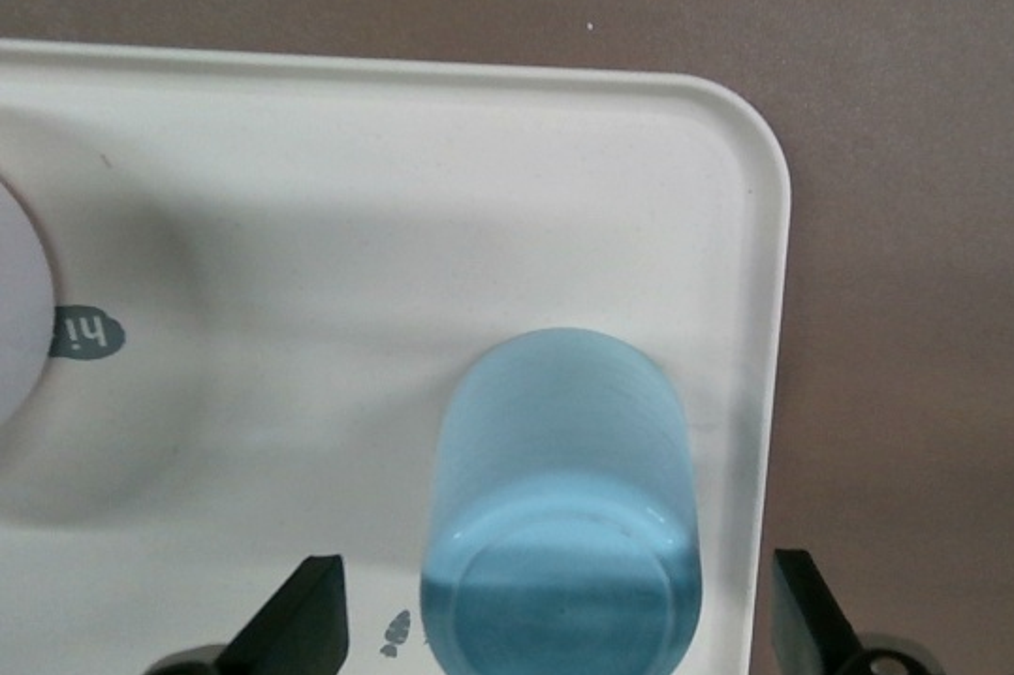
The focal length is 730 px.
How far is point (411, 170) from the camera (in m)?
0.20
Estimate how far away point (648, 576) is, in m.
0.14
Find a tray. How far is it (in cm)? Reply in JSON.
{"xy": [298, 237], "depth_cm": 20.3}
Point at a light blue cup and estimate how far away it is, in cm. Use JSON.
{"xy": [561, 576], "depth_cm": 13.3}
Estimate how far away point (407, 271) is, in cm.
20.7
